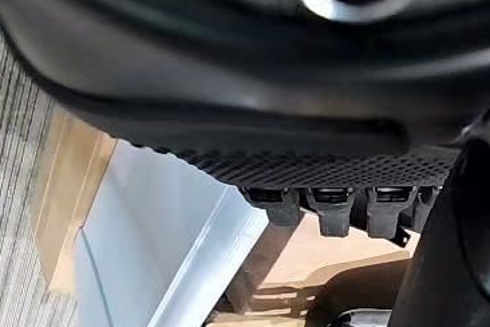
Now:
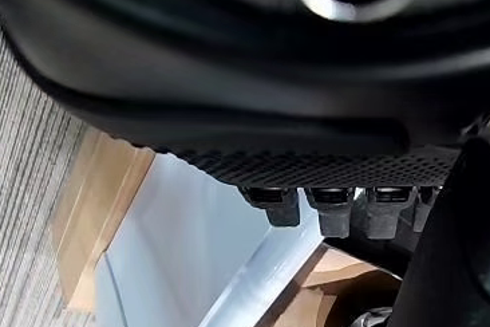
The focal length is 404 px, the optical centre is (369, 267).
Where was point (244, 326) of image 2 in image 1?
[219, 292]
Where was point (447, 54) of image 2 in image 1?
on the gripper
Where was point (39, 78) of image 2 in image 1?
on the gripper
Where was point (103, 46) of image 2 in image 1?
on the gripper
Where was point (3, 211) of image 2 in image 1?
out of view
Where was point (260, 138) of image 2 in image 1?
on the gripper
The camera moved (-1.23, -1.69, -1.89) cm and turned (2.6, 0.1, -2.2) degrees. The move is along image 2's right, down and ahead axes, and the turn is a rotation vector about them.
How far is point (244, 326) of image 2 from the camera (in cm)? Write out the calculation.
In image 1: (219, 292)
Lens distortion: small
Without the rotation = (219, 292) rotated by (-2.6, -0.1, 2.2) degrees = (216, 305)
Shift in x = 216 - 244 = -28 px
Pixels from centre = 216 - 369 = -153 px
Depth = (focal length · move right - pixels from centre · move ahead) / shift = (404 · (-1.23) - (-153) · (-1.89)) / (-28) = (-496.92 - 289.17) / (-28) = -786.09 / (-28) = 28.1 cm
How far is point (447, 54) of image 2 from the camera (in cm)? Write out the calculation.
In image 1: it moves with the camera, so can't triangulate
Depth by eye ≈ 4.8 cm
